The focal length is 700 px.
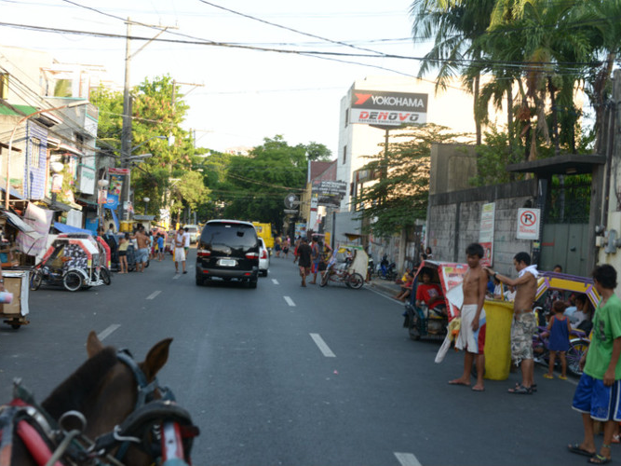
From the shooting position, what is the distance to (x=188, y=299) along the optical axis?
684 inches

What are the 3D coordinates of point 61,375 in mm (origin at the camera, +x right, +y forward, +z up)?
(-2928, 8170, -1672)

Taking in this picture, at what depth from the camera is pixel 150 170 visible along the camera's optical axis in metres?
54.2

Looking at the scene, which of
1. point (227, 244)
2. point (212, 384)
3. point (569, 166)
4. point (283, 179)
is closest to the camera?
point (212, 384)

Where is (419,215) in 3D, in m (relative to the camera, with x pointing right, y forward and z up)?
(4.87, 31.14, 0.77)

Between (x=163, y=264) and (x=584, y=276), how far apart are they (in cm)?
2430

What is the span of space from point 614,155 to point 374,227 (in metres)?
18.2

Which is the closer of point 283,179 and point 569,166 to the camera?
point 569,166

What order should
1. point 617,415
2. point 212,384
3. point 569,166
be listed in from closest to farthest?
point 617,415 < point 212,384 < point 569,166

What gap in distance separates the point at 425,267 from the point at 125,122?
25.3 meters

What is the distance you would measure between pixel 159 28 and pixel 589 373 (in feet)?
97.0

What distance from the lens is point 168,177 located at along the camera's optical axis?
179ft

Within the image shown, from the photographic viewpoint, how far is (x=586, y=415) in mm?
6355

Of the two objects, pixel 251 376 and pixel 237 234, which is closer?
pixel 251 376

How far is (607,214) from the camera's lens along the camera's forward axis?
1405 cm

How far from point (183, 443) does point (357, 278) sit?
22577 millimetres

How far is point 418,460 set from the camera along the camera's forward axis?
566 centimetres

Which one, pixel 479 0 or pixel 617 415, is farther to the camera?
pixel 479 0

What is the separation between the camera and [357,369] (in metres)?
9.50

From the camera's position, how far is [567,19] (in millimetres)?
19747

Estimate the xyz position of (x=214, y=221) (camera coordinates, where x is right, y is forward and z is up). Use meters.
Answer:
(-3.02, 21.89, 0.37)

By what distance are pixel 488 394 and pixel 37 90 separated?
111 ft

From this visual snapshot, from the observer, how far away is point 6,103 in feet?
64.2
